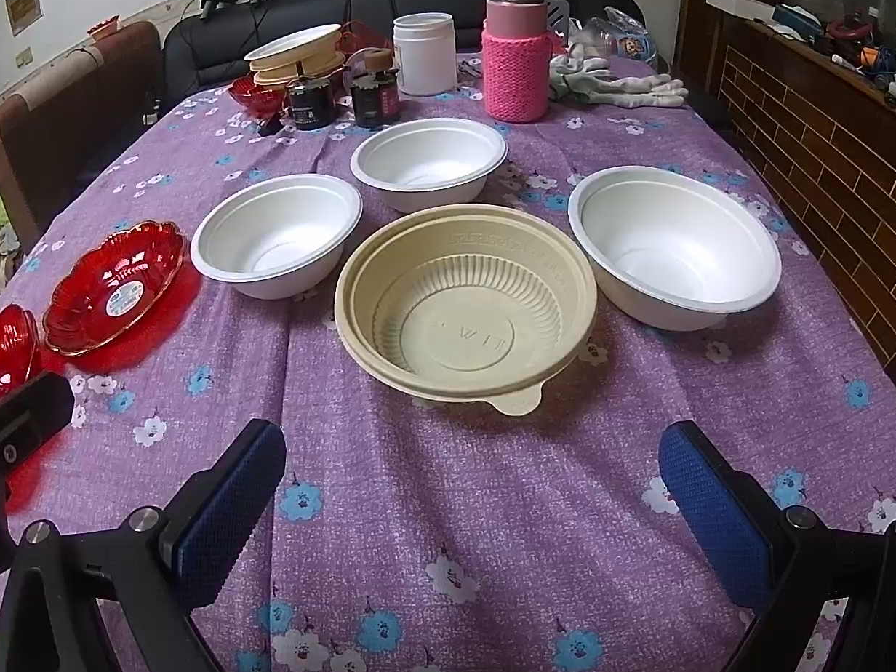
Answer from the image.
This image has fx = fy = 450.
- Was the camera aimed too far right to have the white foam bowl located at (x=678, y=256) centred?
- no
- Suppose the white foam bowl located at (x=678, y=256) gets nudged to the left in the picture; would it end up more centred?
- yes
